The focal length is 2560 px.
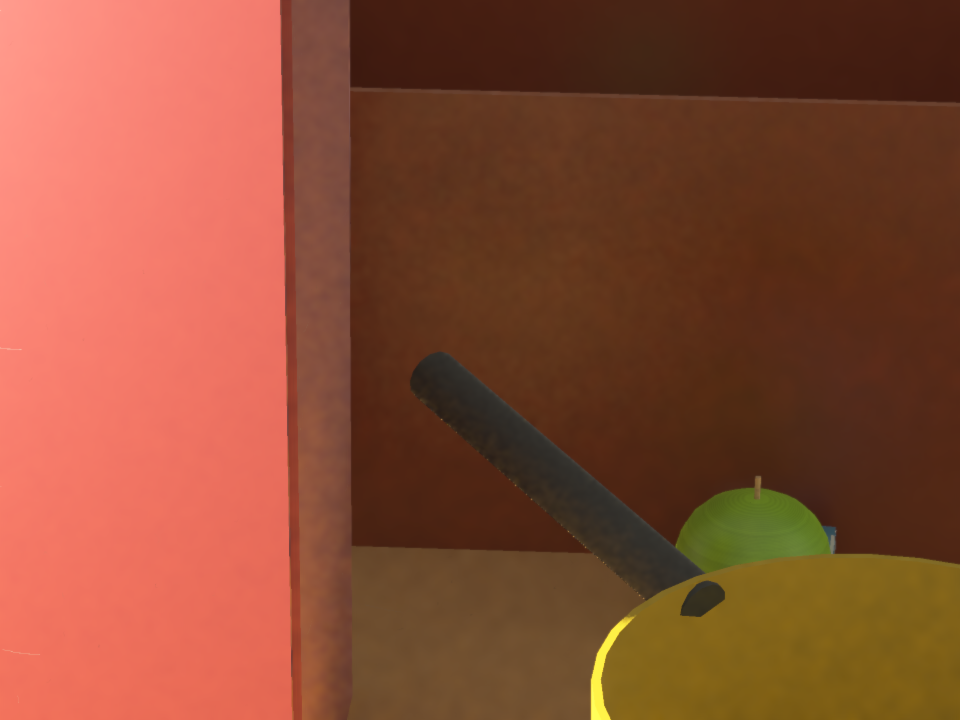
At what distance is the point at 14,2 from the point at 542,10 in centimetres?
58.4

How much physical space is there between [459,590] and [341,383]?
0.203 m

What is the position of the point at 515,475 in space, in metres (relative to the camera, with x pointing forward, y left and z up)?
(0.981, -0.014, -0.044)

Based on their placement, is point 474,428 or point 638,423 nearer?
point 474,428

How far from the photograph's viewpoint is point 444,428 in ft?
3.816

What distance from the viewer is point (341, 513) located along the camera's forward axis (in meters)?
0.994

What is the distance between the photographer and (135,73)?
80.1 cm

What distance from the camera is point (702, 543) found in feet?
3.570

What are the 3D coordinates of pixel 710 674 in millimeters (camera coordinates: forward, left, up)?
(935, -84, -115)

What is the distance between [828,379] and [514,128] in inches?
7.20

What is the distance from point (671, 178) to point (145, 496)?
13.53 inches

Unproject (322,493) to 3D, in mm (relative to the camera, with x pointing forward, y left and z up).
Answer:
(928, 57, -48)

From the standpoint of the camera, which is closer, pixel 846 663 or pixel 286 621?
pixel 286 621

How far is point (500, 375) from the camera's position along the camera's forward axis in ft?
3.779

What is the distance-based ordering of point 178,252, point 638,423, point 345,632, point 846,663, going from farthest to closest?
point 638,423, point 345,632, point 846,663, point 178,252

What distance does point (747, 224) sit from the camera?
3.672 feet

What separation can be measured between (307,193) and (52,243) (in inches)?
3.40

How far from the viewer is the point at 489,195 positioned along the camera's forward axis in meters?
1.119

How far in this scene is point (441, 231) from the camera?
44.33 inches

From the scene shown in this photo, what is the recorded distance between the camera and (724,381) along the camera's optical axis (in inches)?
45.23

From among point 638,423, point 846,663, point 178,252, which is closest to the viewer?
point 178,252

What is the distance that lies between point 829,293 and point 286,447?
1.186 feet
